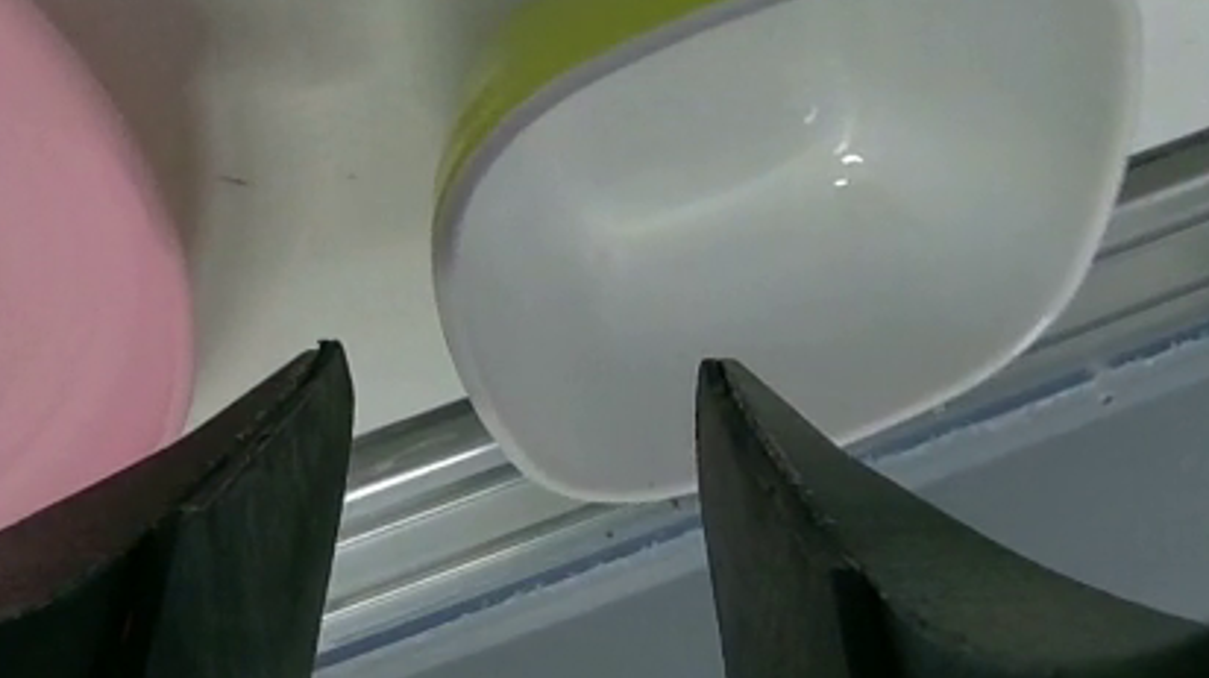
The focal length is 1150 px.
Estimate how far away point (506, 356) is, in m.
0.186
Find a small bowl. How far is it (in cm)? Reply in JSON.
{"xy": [814, 142], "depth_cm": 21.9}
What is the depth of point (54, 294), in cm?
17.9
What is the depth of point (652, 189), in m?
0.216
